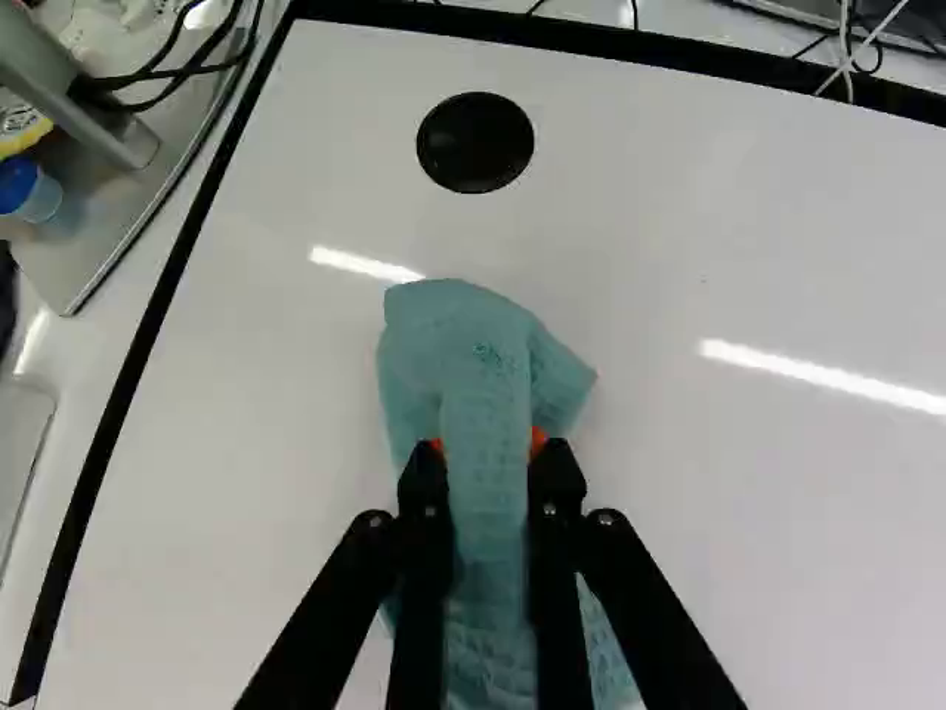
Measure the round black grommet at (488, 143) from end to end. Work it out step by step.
Real size ≈ 9.0 cm
Edges: (416, 143), (534, 143)
Size in the image = 534 − 416 = 118 px
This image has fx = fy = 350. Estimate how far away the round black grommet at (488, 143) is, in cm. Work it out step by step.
Distance from the camera = focal length × real size / size in the image = 350 × 9.0 / 118 = 26.7 cm
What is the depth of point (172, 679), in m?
0.20
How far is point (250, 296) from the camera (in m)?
0.25
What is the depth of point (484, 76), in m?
0.28
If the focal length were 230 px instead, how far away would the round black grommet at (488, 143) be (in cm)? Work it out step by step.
Distance from the camera = focal length × real size / size in the image = 230 × 9.0 / 118 = 17.5 cm
